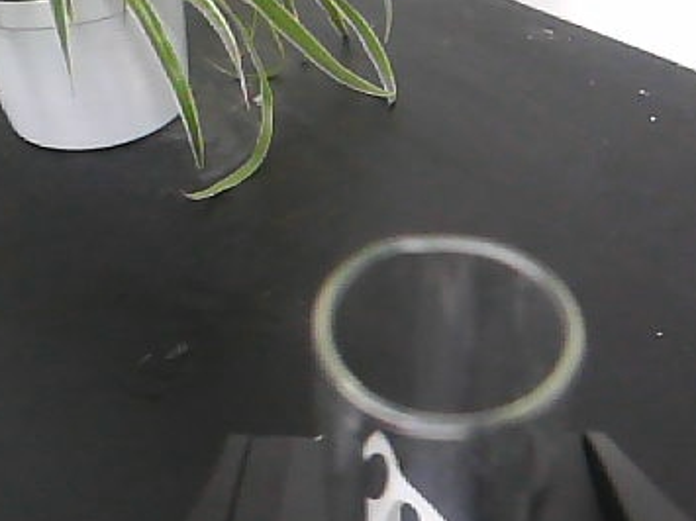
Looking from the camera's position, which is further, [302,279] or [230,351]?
[302,279]

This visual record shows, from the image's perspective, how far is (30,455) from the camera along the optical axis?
1.703ft

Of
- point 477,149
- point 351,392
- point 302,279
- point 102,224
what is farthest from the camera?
point 477,149

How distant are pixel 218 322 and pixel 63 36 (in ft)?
0.62

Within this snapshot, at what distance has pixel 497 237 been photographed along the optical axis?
641 millimetres

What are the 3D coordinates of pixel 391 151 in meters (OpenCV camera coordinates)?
(0.033, -0.083, 0.732)

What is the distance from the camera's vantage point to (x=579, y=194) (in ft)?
2.21

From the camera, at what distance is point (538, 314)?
10.2cm

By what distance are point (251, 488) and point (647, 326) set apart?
49.9 centimetres

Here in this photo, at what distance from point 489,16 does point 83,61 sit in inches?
15.31

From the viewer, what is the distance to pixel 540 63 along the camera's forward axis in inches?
32.63

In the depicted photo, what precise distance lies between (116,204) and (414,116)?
0.784 feet

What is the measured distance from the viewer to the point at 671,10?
0.79 metres

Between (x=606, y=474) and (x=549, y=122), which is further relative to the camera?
(x=549, y=122)

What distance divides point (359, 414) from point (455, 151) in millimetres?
652

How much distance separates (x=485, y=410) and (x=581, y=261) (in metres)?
0.53

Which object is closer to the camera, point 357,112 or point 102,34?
point 102,34

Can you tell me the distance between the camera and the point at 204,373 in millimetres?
558

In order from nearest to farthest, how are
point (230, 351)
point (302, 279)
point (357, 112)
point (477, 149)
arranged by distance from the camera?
point (230, 351), point (302, 279), point (477, 149), point (357, 112)

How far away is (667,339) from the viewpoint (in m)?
0.56

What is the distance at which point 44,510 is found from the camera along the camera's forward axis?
0.49 m

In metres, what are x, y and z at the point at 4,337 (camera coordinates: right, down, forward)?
(-0.201, 0.045, 0.592)

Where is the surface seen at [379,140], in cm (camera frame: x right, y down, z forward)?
(2.4, -9.3, 74.4)
